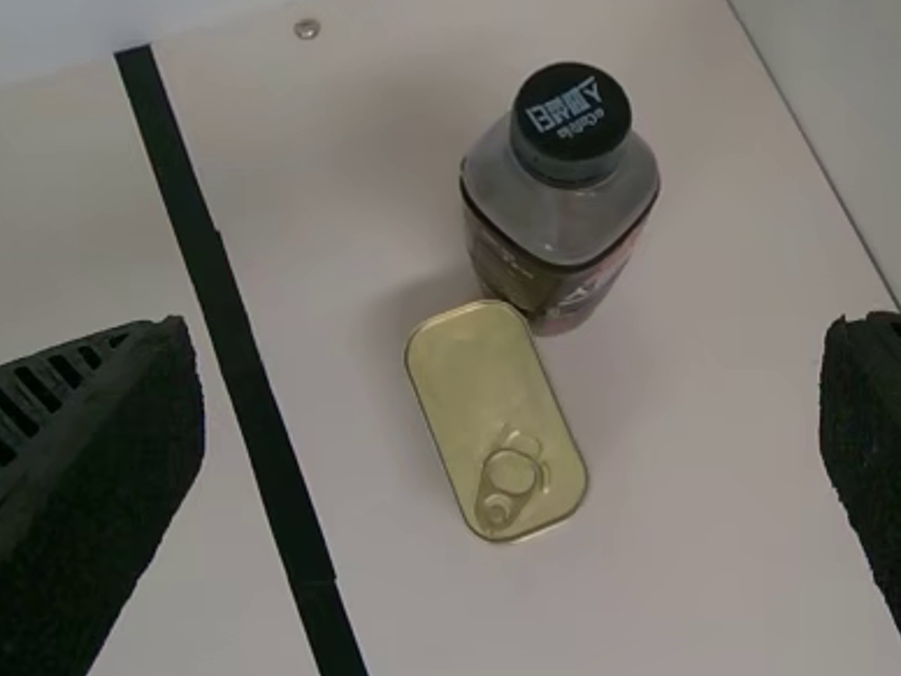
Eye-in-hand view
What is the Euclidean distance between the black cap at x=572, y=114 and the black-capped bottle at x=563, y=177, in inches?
0.8
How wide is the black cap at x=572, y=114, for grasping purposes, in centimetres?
3.9
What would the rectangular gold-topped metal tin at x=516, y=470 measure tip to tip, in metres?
0.099
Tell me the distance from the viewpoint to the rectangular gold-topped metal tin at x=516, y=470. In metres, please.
0.377
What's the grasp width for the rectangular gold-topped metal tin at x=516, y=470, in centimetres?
5.2
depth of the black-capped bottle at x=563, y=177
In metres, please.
0.304
